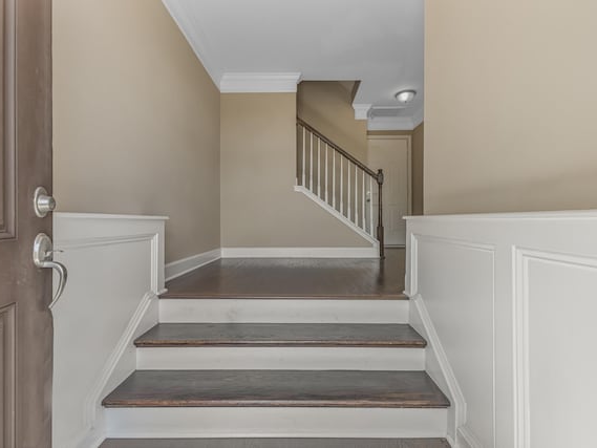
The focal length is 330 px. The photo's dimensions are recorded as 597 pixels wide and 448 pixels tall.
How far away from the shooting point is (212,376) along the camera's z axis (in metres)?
1.64

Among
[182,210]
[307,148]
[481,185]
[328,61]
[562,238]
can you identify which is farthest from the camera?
[307,148]

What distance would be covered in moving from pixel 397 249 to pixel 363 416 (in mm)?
4358

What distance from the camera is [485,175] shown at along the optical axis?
1.41 m

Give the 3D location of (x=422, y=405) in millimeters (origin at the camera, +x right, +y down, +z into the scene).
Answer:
(541, 792, 1426)

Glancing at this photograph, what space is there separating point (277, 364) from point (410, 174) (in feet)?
17.2

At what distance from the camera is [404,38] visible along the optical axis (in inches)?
129

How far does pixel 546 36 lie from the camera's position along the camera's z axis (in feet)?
3.56

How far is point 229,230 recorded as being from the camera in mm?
4361

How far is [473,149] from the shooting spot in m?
1.51

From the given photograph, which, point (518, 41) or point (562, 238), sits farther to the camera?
point (518, 41)

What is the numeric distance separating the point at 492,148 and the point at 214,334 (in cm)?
161

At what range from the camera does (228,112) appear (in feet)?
14.2

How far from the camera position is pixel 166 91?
261cm

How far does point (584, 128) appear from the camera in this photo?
3.10 ft

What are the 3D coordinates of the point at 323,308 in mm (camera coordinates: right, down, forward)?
(155, 519, 2010)

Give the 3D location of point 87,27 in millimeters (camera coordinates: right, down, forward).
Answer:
(-1020, -950, 1608)

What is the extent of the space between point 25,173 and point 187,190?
96.4 inches

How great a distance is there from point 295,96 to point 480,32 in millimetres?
3070

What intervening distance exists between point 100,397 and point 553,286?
1.69 metres

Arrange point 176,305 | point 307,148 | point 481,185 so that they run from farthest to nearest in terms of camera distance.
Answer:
point 307,148 → point 176,305 → point 481,185

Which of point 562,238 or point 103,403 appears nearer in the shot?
point 562,238
